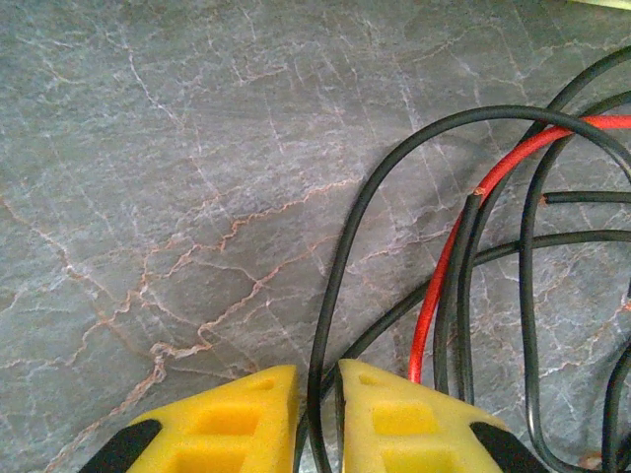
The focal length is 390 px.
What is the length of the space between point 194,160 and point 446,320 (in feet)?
0.25

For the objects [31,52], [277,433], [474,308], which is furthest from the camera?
[474,308]

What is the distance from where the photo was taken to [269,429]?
6.2 cm

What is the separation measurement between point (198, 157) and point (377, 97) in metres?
0.05

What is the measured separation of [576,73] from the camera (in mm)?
113

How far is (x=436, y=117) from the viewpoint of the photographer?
10.6 centimetres

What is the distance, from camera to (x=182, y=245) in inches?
3.78

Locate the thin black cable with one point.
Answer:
[340,255]

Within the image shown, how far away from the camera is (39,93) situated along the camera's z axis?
3.54 inches

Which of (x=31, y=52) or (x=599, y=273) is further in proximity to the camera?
(x=599, y=273)

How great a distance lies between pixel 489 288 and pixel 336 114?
6.5cm

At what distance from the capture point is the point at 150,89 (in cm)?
9.4

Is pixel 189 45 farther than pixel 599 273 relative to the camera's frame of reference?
No

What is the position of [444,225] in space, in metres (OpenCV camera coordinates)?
(0.037, -0.003, 0.107)

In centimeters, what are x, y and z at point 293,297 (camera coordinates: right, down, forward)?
(-0.5, 1.6, 10.1)

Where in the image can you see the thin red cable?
(437, 286)

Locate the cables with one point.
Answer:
[331, 295]

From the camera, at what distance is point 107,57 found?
0.302ft

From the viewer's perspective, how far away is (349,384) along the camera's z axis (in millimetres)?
77

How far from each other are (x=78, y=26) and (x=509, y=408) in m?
0.15
